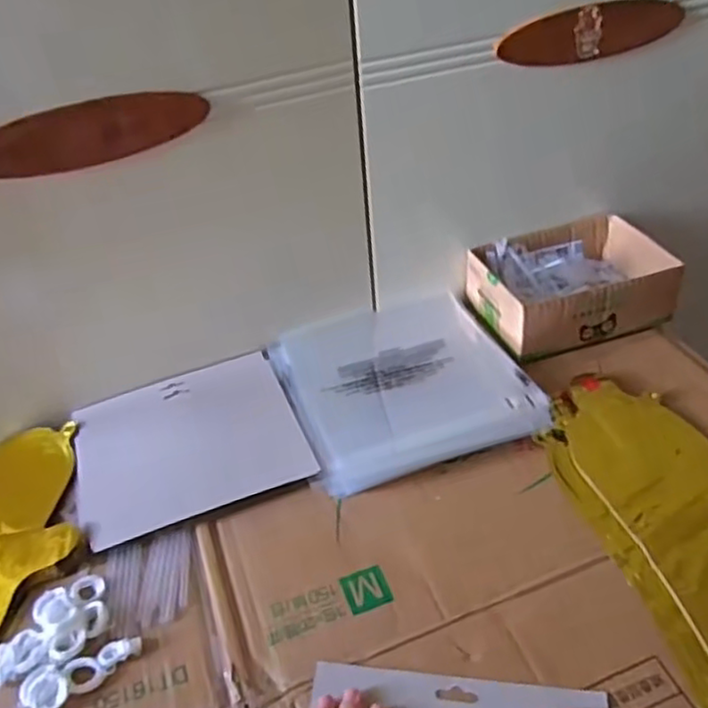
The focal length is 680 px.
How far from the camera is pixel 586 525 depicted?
1.809 ft

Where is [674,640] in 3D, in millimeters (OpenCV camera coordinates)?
(223, 199, 474)

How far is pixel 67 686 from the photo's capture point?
1.551 ft

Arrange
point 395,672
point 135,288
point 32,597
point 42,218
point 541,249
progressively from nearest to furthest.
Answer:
point 395,672 < point 32,597 < point 42,218 < point 135,288 < point 541,249

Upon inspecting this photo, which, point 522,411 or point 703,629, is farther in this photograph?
point 522,411

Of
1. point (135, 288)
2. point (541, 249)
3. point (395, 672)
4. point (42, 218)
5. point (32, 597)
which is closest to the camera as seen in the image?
point (395, 672)

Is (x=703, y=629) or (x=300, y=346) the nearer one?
(x=703, y=629)

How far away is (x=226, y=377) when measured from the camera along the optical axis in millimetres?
709

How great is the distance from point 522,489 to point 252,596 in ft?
0.788

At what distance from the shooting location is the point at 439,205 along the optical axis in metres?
0.749

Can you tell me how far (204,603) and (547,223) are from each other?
562mm

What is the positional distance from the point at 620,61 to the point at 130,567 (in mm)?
674

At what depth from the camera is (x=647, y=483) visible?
0.568 metres

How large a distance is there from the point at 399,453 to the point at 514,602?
159mm

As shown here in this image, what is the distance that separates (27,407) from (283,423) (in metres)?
0.255

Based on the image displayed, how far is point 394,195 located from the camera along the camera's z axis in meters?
0.729

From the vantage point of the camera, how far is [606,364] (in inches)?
27.43

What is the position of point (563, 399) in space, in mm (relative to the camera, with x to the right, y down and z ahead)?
(201, 43, 655)

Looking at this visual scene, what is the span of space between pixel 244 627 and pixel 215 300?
1.103ft

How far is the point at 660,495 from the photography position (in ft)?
1.825

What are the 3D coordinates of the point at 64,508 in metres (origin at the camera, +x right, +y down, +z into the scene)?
(-0.256, 0.137, 0.605)

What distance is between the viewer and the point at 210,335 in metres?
0.718

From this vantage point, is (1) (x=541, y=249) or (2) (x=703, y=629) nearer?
(2) (x=703, y=629)
